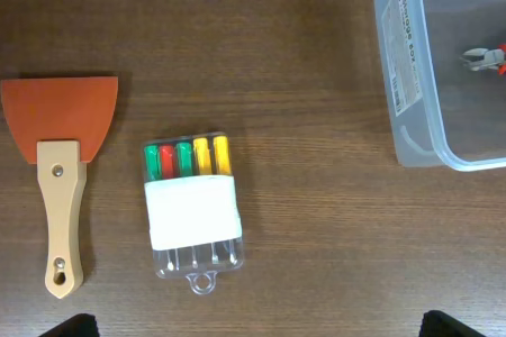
Operator: In a Cartesian frame with y pointing up over the image, would subtracting the y of the wooden handle from the y of the matt orange blade give a positive or negative number?
Robot: positive
Operator: Seen through the back of a slide of this image, which side holds the wooden handle, left or right?
Robot: right
Operator: Which half of the picture (left or right) would you mask so that the matt orange blade disappears?
Robot: left
Operator: Would a line sliding down from the top of the photo reach the matt orange blade before the wooden handle?
Robot: yes
